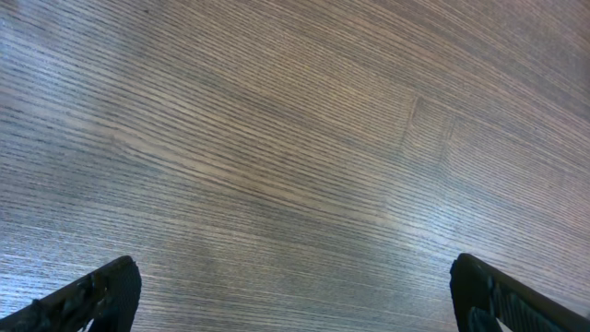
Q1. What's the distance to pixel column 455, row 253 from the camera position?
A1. 223 mm.

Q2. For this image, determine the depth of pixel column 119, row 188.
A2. 152 mm.

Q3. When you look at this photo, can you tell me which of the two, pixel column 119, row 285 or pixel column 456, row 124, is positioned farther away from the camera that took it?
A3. Pixel column 456, row 124.

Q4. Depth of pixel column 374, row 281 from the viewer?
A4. 202 mm.

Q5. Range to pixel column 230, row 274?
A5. 171 mm.

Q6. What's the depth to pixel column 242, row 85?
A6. 170 mm.

